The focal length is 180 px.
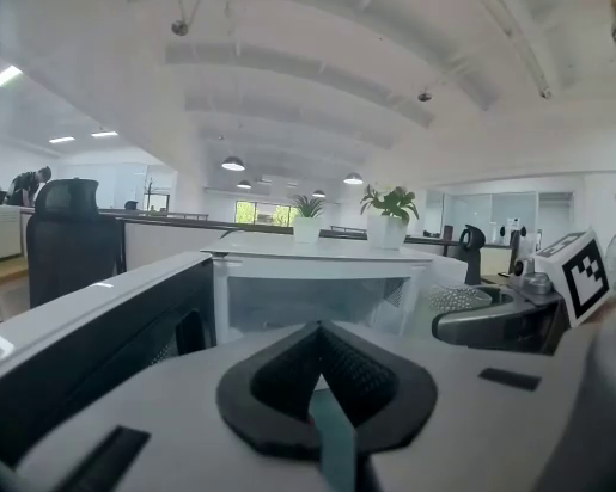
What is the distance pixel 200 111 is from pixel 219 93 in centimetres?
73.4

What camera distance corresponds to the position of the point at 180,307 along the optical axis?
0.400ft

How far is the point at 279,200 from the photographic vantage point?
17.192 feet

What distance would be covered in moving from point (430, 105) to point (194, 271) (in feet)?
12.930

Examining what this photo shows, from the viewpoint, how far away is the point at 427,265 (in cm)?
27.6

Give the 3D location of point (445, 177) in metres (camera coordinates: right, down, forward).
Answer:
(2.880, -1.397, 3.012)

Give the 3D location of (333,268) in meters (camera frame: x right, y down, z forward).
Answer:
(0.033, 0.030, 0.236)

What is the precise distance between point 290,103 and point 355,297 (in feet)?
12.413

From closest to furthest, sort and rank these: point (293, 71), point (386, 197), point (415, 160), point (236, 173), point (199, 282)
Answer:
point (199, 282) < point (386, 197) < point (293, 71) < point (415, 160) < point (236, 173)

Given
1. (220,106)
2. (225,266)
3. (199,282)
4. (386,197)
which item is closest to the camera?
(199,282)

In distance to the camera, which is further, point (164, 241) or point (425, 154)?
point (425, 154)

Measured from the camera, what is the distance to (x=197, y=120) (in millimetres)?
3205

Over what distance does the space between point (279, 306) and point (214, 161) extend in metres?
5.449

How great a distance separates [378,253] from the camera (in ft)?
0.948

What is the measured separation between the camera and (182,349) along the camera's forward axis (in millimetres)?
141

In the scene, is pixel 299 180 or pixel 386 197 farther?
pixel 299 180

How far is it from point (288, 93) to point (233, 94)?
3.570 feet

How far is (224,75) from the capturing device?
2.186 metres

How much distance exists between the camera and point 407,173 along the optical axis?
364.8 cm

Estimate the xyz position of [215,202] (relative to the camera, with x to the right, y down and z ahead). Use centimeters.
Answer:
(-273.4, -125.1, 491.8)

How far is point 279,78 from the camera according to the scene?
2.303m

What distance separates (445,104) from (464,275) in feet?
12.180

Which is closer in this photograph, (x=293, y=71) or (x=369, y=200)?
(x=369, y=200)
